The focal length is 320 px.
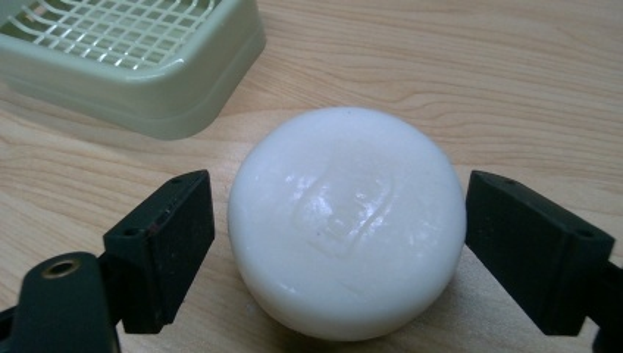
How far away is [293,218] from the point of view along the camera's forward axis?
8.1cm

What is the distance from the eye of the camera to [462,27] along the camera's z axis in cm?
17.1

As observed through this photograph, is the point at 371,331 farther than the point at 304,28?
No

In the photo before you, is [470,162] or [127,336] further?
[470,162]

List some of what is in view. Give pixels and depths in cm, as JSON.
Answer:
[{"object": "round white soap bar", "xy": [346, 221], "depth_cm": 8.0}, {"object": "green slatted soap dish", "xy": [138, 59], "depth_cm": 14.5}]

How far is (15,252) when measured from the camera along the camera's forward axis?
0.386ft

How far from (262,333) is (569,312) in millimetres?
80

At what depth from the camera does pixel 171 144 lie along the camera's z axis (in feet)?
0.458

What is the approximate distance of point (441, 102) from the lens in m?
0.145

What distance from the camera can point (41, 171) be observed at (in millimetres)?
135

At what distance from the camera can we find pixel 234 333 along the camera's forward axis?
0.333ft

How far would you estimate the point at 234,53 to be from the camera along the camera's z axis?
145mm

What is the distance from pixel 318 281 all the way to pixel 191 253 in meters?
0.033

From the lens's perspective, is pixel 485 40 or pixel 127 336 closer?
pixel 127 336

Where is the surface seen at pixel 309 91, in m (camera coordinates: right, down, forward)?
(-0.001, -0.040, 0.152)

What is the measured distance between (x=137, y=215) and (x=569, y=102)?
17.5 cm

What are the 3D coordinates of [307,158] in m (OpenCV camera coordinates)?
(-0.001, -0.005, 0.090)

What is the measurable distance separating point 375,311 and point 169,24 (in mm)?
161
